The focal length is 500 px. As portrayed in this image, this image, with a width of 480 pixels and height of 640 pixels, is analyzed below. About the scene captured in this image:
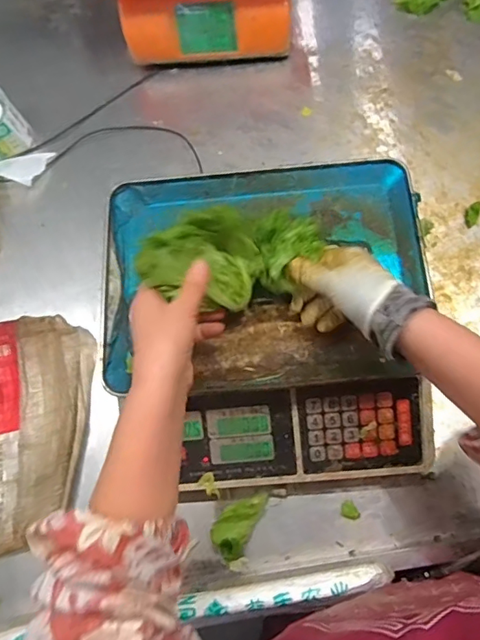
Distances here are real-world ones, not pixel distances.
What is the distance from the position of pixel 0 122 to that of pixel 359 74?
1.622ft

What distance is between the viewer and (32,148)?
719mm

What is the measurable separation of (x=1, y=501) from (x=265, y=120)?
0.573m

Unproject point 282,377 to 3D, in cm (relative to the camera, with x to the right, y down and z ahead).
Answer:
(4.1, 5.5, 47.4)

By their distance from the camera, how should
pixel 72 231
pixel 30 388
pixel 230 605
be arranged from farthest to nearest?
pixel 72 231, pixel 30 388, pixel 230 605

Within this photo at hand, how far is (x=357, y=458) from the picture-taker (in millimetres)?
505

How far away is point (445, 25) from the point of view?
0.703 metres

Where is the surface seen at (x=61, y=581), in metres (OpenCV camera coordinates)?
(-0.112, 0.165, 0.323)

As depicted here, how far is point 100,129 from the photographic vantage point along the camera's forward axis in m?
0.712

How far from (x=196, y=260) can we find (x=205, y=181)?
0.150 meters

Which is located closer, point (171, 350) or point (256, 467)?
point (171, 350)

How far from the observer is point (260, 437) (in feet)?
1.676

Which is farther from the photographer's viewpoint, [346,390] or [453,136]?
[453,136]

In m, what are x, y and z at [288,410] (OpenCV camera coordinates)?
(0.050, 0.092, 0.504)

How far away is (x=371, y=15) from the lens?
726mm

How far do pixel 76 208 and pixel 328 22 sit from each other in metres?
0.469

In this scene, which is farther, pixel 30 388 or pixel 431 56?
pixel 431 56

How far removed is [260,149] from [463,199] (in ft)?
0.903

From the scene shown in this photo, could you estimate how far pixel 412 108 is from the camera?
0.672 m

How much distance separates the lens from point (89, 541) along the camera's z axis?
0.322 meters

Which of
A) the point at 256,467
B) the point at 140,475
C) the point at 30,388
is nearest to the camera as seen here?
the point at 140,475

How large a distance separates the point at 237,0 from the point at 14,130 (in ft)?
1.118

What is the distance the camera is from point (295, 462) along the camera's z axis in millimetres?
511
